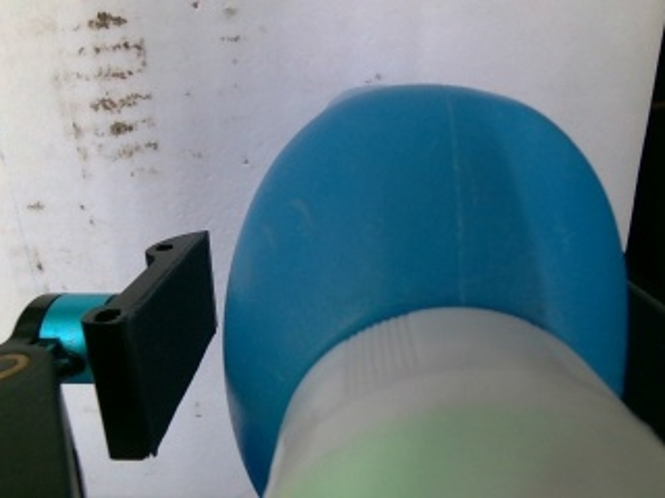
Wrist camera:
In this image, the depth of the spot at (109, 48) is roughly 7.8 in.
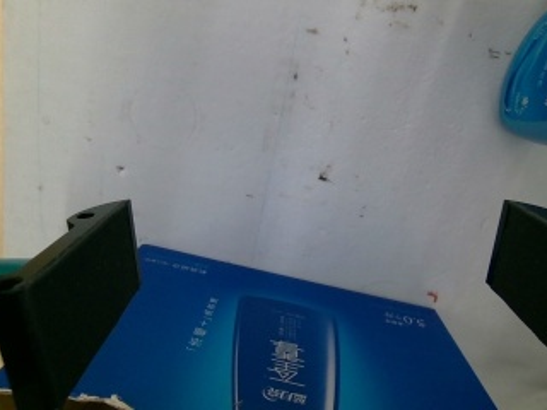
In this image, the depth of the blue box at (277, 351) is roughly 8.1 in.
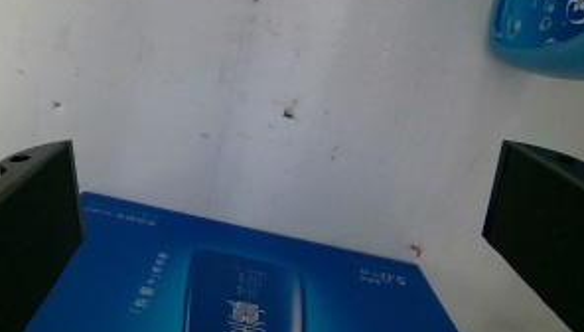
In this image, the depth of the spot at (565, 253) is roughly 3.3 in.
